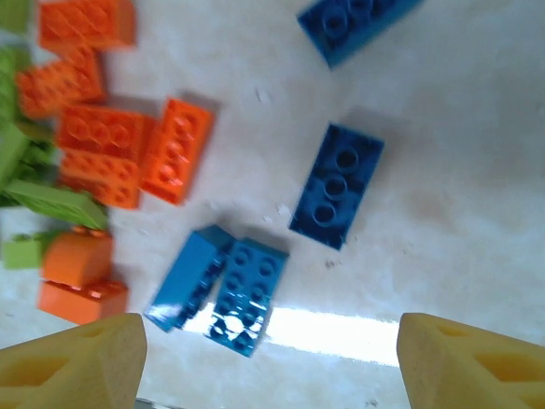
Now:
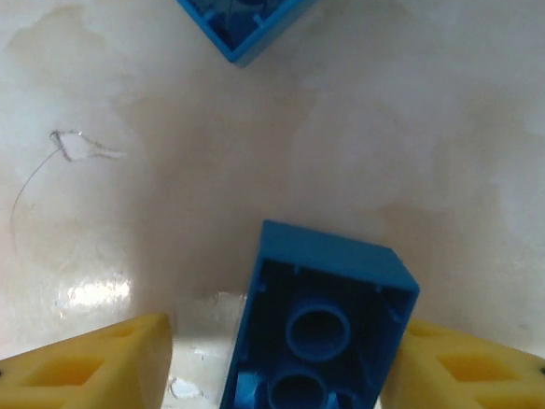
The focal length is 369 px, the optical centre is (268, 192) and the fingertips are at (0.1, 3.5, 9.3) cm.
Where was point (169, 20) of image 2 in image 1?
[308, 54]
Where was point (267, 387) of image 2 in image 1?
[323, 184]
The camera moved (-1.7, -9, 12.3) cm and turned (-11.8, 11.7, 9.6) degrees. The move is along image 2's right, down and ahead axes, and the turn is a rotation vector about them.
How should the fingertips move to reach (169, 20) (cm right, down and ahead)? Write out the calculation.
Same point in image 1: (308, 54)
Lens distortion: small
With the camera's turn undone = (308, 54) rotated by (11.8, -11.7, -9.6) degrees = (199, -41)
Shift in y = -41 - 20 = -61 px
Pixels from centre = -41 - 192 = -233 px
Depth = (focal length × move down - pixels from centre × move ahead) / shift = (369 × (-9) - (-233) × 12.3) / (-61) = (-3321 - (-2865.9)) / (-61) = -455.1 / (-61) = 7.5 cm
Right of the camera = (x - centre x) × depth / focal length = (169 - 268) × 7.5 / 369 = -2.0 cm
Down from the camera = (y - centre y) × depth / focal length = (20 - 192) × 7.5 / 369 = -3.5 cm
From the fingertips = (right, down, depth) - fingertips = (-2.0, -3.5, 7.5) - (0.1, 3.5, 9.3) = (-2.1, -7.0, -1.8) cm
Would the fingertips close on that exact spot? no
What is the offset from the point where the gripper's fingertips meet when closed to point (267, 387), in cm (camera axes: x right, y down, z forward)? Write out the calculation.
Same point in image 1: (323, 184)
Lens distortion: small
With the camera's turn undone = (323, 184) rotated by (11.8, -11.7, -9.6) degrees = (239, 104)
Shift in y = 104 - 387 = -283 px
Pixels from centre = 104 - 192 = -88 px
Depth = (focal length × move down - pixels from centre × move ahead) / shift = (369 × (-9) - (-88) × 12.3) / (-283) = (-3321 - (-1082.4)) / (-283) = -2238.6 / (-283) = 7.9 cm
Right of the camera = (x - centre x) × depth / focal length = (267 - 268) × 7.9 / 369 = 0.0 cm
Down from the camera = (y - centre y) × depth / focal length = (387 - 192) × 7.9 / 369 = 4.2 cm
From the fingertips = (right, down, depth) - fingertips = (0.0, 4.2, 7.9) - (0.1, 3.5, 9.3) = (-0.1, 0.7, -1.4) cm
Would the fingertips close on that exact spot? yes
